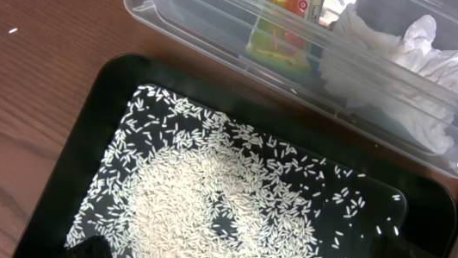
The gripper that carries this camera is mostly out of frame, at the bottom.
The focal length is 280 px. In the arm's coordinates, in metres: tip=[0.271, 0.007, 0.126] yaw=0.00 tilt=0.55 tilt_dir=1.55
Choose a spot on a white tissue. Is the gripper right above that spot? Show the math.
White tissue: at (442, 66)
Going straight down, the gripper lands at: (234, 207)
Gap right in the picture ~ 0.149 m
Gap up in the picture ~ 0.106 m
Picture right, in the arm's axes = (cos(yaw), sin(yaw)) = (cos(0.00), sin(0.00)) = (1.000, 0.000)
Picture up, in the arm's axes = (-sin(yaw), cos(yaw)) = (0.000, 1.000)
Move = gap right * picture right + gap up * picture up = 0.149 * (1.000, 0.000) + 0.106 * (0.000, 1.000) = (0.149, 0.106) m
Target = tip + move = (0.271, 0.007) + (0.149, 0.106) = (0.420, 0.113) m
Distance to move = sqrt(0.149**2 + 0.106**2) = 0.183 m
Lined up (within 0.02 m)? 0.183 >= 0.02, so no
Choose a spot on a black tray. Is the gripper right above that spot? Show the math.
Black tray: at (130, 72)
Going straight down, the gripper lands at: (234, 207)
Gap right in the picture ~ -0.083 m
Gap up in the picture ~ 0.105 m
Picture right, in the arm's axes = (cos(yaw), sin(yaw)) = (cos(0.00), sin(0.00)) = (1.000, 0.000)
Picture up, in the arm's axes = (-sin(yaw), cos(yaw)) = (0.000, 1.000)
Move = gap right * picture right + gap up * picture up = -0.083 * (1.000, 0.000) + 0.105 * (0.000, 1.000) = (-0.083, 0.105) m
Target = tip + move = (0.271, 0.007) + (-0.083, 0.105) = (0.188, 0.112) m
Distance to move = sqrt((-0.083)**2 + 0.105**2) = 0.134 m
Lined up (within 0.02 m)? 0.134 >= 0.02, so no
